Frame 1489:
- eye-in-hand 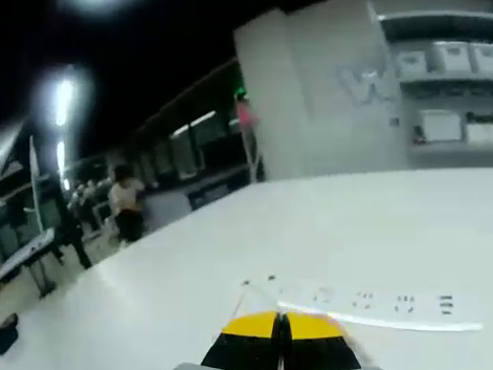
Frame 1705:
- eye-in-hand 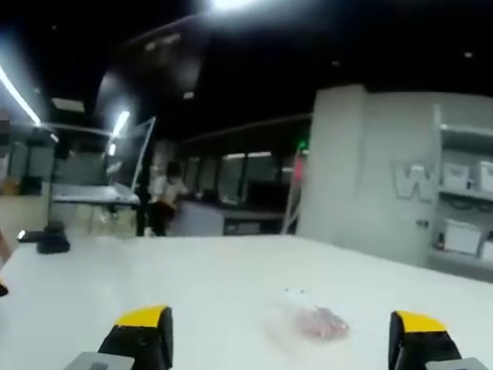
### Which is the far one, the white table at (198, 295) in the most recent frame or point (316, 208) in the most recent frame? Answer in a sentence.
The farther one is point (316, 208) in the most recent frame.

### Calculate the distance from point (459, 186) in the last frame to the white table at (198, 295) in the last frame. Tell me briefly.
About 2.34 m apart.

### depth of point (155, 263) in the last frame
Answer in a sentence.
Point (155, 263) in the last frame sits about 0.47 m away.

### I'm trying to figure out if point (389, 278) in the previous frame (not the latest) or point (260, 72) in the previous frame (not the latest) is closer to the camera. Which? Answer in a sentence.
Point (389, 278) in the previous frame (not the latest) is the nearer one.

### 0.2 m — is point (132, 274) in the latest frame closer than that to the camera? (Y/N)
N

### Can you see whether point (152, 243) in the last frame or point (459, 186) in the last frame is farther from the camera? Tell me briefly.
point (459, 186) in the last frame

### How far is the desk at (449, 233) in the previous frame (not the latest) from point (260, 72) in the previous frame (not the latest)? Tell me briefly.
approx 2.82 m

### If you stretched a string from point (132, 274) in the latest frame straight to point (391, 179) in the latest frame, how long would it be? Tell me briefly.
~2.87 m

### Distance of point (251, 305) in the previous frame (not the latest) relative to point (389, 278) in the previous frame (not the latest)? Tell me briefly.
Looks like 0.16 m.

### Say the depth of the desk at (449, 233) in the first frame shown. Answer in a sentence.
That's 0.21 m.

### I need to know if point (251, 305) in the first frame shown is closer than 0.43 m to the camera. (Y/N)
Y

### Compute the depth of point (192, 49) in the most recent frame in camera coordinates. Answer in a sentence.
I'd estimate 0.58 m.

